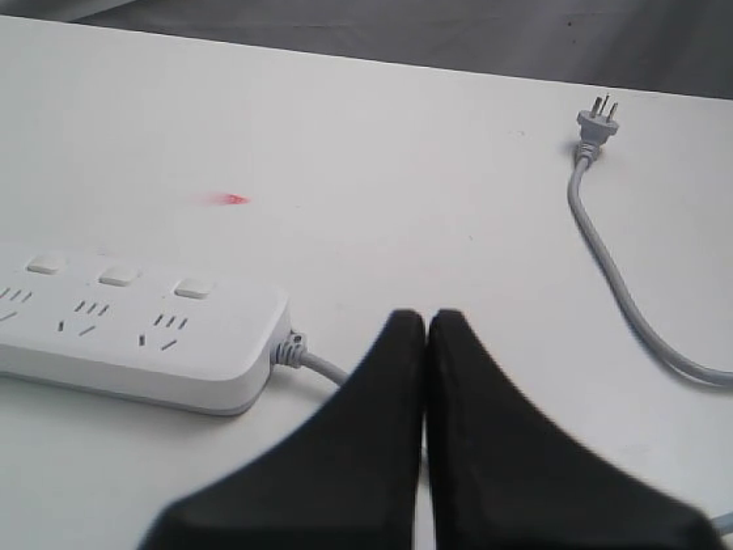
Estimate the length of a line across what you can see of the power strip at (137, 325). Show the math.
Physical size ≈ 6.9 cm
Edges: (125, 395), (149, 266)
Size in the image = √((149 - 125)² + (395 - 266)²) = 131 px
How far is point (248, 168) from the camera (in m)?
0.496
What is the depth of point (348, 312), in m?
0.372
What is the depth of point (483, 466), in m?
0.066
